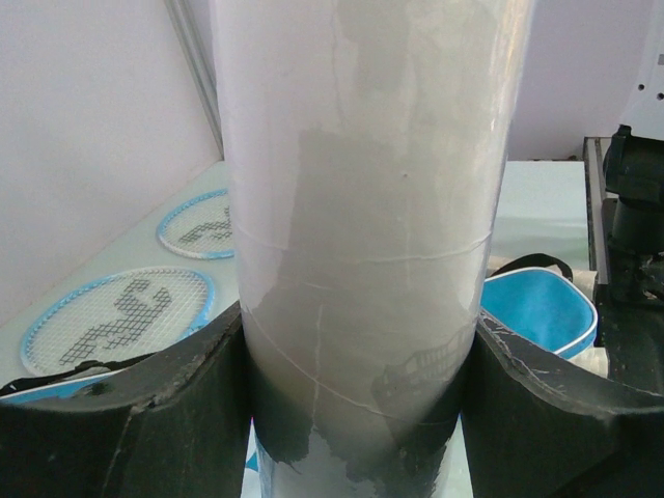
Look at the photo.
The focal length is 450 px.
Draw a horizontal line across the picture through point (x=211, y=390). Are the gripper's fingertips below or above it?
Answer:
The gripper's fingertips appear above point (x=211, y=390) in the picture.
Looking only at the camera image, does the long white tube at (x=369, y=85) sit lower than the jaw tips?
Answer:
No.
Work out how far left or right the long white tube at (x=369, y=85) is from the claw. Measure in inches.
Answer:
0.1 inches right or so.
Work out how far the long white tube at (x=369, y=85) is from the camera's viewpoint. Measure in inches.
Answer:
I'd say 2.6 inches.
